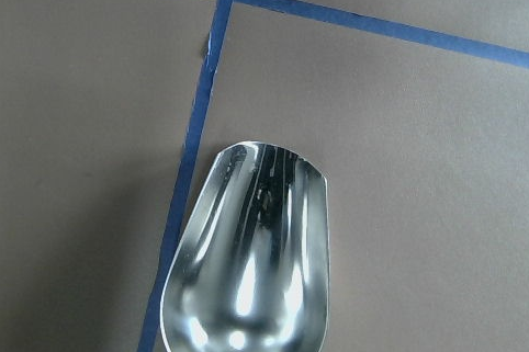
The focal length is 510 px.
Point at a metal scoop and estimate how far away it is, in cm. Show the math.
Pixel: (252, 273)
Opposite edges: (175, 256), (328, 256)
Span in the image = 328 − 175 = 153 px
True span ≈ 9.7 cm
Depth = focal length × true span ÷ span in the image = 510 × 9.7 ÷ 153 = 32.3 cm
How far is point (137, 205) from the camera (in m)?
0.334
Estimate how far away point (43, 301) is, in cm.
33.2
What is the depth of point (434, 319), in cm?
33.7
